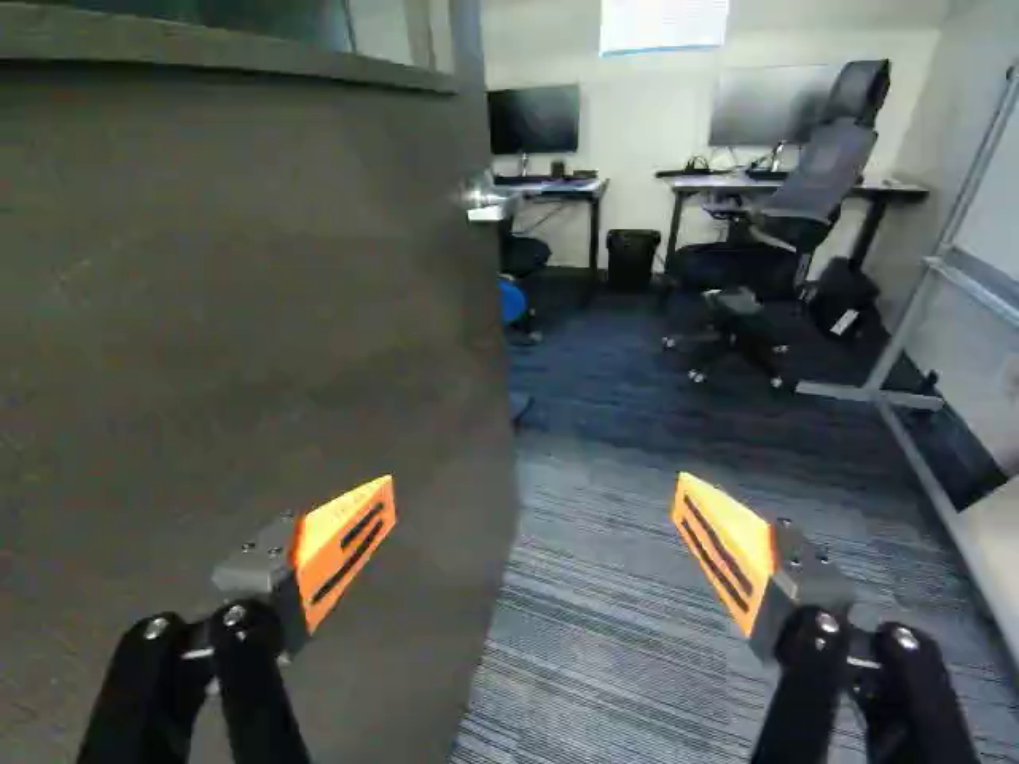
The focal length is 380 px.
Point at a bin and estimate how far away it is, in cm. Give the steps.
Pixel: (631, 255)
Edge pixels: (609, 261), (653, 261)
Size in the image = 653 - 609 = 44 px
Real size ~ 31.7 cm
Distance from the camera = focal length * real size / size in the image = 380 * 31.7 / 44 = 273.8 cm
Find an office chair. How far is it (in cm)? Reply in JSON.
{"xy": [796, 177], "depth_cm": 164.6}
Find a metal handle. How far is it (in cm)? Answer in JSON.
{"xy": [489, 201], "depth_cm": 65.2}
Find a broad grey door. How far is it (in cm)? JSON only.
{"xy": [255, 303], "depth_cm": 27.3}
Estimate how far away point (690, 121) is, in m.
2.363
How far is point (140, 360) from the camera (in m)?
0.206
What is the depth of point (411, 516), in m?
0.539
